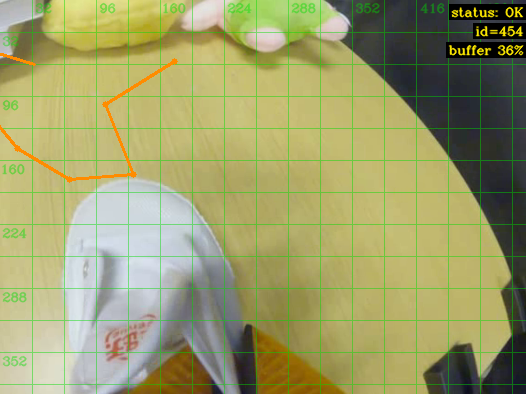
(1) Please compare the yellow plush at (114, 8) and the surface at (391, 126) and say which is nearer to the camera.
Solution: The yellow plush at (114, 8).
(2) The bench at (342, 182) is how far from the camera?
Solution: 26.3 centimetres.
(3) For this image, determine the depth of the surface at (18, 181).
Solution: 17.6 centimetres.
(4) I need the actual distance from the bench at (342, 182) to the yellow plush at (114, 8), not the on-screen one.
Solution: 30.4 centimetres.
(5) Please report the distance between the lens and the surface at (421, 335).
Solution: 21.0 centimetres.
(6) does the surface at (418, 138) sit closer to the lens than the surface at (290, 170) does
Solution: Nope.
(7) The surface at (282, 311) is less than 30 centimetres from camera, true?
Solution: Yep.
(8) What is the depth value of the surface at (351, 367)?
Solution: 18.1 centimetres.
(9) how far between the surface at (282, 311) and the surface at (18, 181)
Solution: 22.8 centimetres.
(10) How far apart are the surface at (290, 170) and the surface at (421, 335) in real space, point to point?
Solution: 20.4 centimetres.
